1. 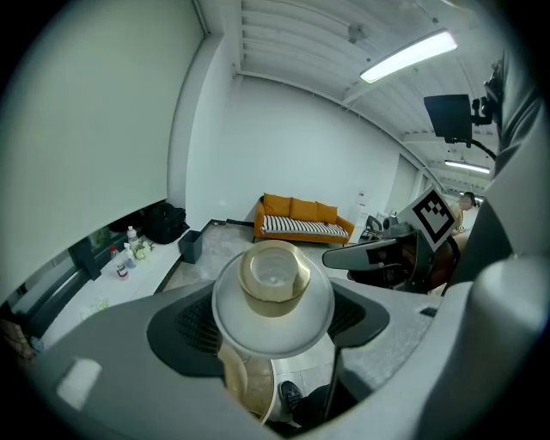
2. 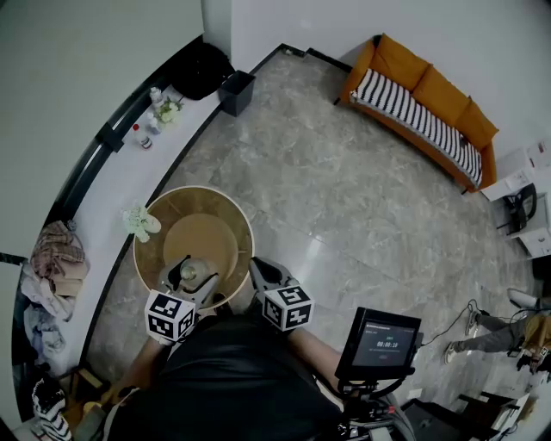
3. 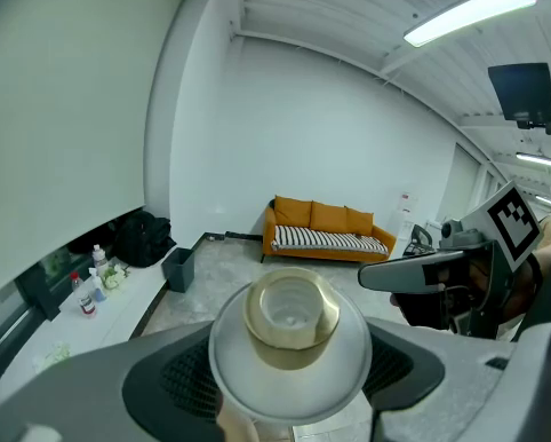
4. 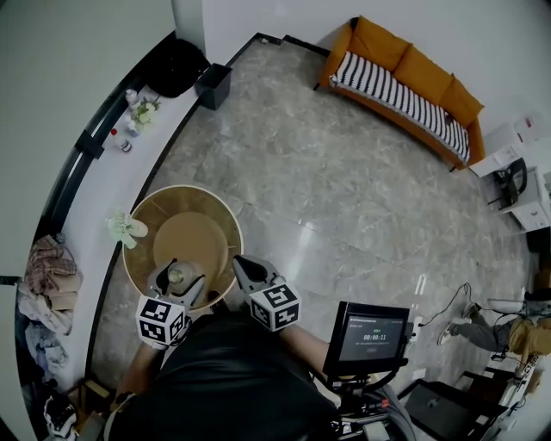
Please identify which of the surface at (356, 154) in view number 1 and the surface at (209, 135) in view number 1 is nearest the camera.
the surface at (209, 135) in view number 1
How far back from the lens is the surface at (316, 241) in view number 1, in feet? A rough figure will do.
7 ft
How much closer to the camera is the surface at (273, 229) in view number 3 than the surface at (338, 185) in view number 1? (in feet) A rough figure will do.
2 ft
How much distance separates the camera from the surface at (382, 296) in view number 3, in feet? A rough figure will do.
5 ft
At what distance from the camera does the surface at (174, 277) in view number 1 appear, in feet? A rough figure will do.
3 ft
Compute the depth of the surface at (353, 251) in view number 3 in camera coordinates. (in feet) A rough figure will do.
6 ft
